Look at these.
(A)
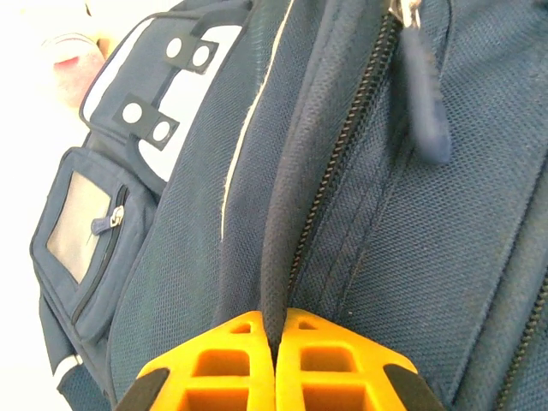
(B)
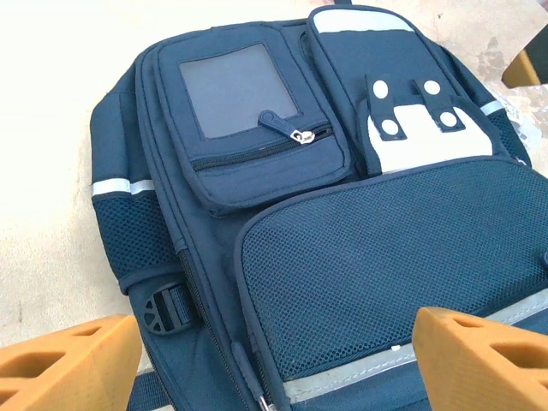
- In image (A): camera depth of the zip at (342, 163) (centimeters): 9.0
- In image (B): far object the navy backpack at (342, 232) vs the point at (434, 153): point at (434, 153)
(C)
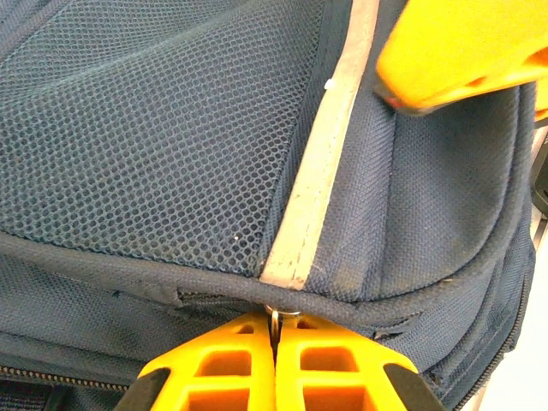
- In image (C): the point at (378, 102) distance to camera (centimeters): 9.2
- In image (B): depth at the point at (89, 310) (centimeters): 25.0
